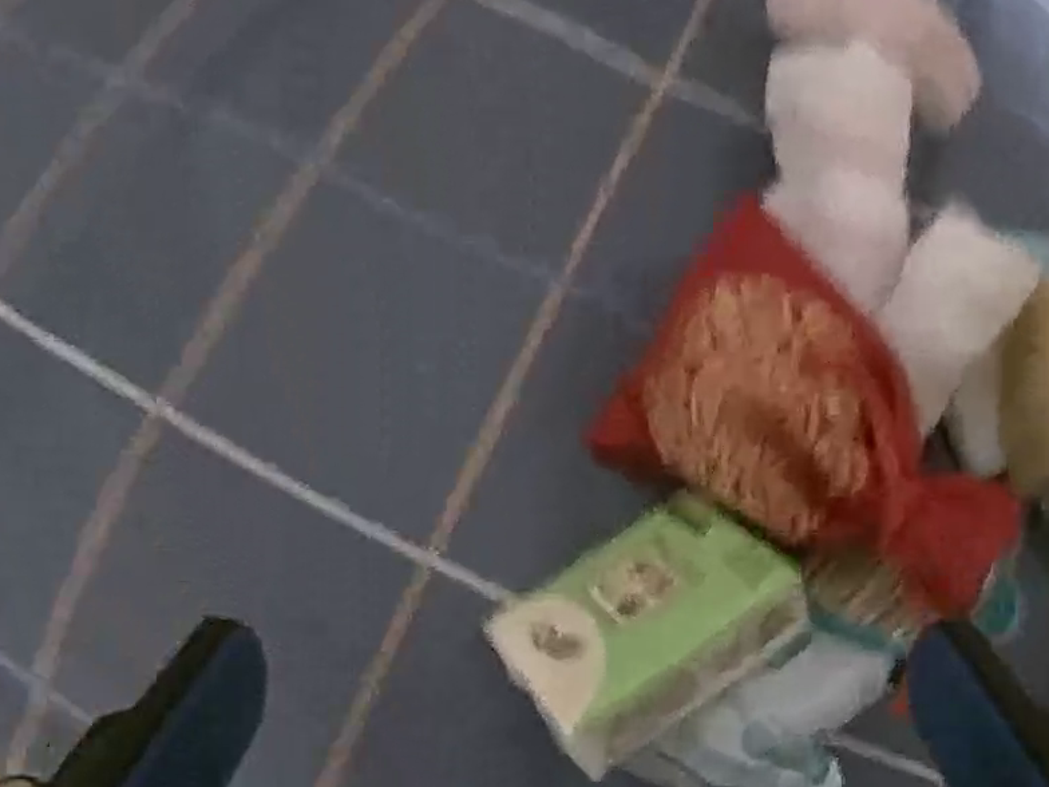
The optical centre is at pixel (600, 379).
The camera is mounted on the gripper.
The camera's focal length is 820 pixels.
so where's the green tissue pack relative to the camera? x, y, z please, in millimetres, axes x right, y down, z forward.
(18, 52, 187)
